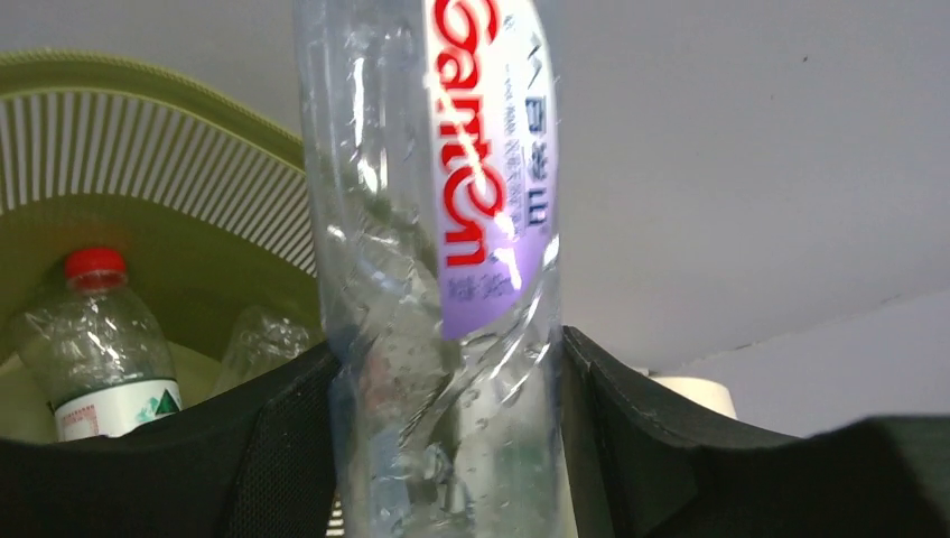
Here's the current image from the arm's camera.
end effector to the red-capped bottle at (95, 349) axial - 3.3 in
